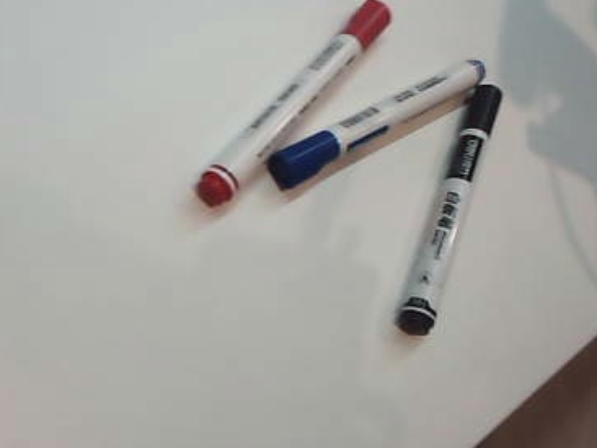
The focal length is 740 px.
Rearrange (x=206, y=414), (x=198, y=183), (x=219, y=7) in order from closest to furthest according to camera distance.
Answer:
(x=206, y=414)
(x=198, y=183)
(x=219, y=7)

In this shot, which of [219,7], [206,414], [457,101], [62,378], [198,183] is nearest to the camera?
[62,378]

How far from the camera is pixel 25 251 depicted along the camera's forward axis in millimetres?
260

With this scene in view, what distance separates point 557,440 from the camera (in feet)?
4.548

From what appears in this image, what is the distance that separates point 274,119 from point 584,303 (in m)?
0.202

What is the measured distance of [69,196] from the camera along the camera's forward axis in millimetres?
274

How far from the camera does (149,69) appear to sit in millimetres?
308

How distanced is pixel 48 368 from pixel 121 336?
28mm

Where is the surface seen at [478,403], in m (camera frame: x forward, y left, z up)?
(0.345, -0.083, -0.083)

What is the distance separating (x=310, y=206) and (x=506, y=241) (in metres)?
0.117

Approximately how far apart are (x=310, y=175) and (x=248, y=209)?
0.107 feet

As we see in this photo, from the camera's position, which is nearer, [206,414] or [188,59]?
[206,414]

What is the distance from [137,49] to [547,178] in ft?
0.772

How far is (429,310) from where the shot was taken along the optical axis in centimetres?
33.0

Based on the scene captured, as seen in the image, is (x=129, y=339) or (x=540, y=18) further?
(x=540, y=18)

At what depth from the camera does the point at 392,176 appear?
1.176 ft

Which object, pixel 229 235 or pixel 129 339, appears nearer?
pixel 129 339

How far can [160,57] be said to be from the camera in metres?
0.313

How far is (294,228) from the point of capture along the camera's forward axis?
32.1 centimetres

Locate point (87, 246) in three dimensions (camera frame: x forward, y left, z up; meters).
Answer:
(0.272, 0.079, -0.009)

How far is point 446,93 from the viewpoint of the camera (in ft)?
1.234

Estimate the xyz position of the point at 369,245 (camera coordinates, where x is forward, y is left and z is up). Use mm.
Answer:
(339, -32, -10)

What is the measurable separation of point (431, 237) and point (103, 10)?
0.583 feet
